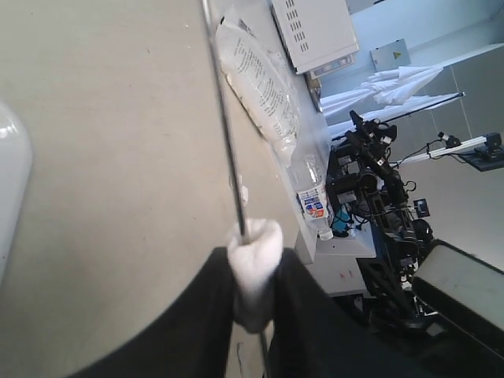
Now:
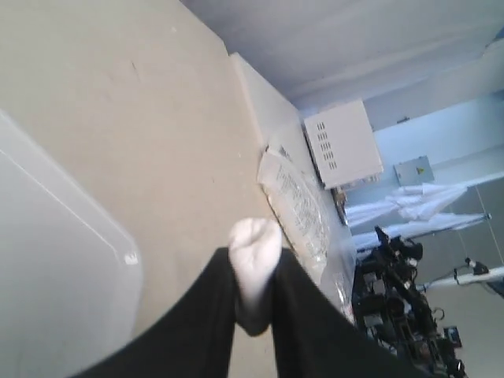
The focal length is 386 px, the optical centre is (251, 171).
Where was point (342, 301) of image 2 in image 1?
[313, 179]
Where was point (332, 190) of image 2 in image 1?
[305, 76]
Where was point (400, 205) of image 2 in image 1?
[376, 90]
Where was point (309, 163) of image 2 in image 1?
[277, 46]
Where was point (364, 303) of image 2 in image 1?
[338, 183]
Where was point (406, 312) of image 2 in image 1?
[379, 188]
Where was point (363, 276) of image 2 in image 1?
[337, 159]
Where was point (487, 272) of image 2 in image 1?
[459, 144]
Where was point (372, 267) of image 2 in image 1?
[346, 150]
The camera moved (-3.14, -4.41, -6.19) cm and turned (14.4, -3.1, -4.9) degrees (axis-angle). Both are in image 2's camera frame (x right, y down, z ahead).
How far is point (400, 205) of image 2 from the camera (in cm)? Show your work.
Same point in image 1: (376, 90)
Lens distortion: small
With the camera's turn undone = (376, 90) rotated by (-14.4, 3.1, 4.9) degrees = (400, 199)
Disparity in y = 199 − 205 = -6 px, too small to triangulate
Depth ≈ 344.4 cm
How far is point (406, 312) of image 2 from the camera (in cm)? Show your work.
Same point in image 1: (379, 188)
Lens distortion: small
With the camera's turn undone = (379, 188) rotated by (-14.4, 3.1, 4.9) degrees = (403, 303)
Disparity in y = 303 − 312 = -9 px, too small to triangulate
Depth ≈ 131.5 cm
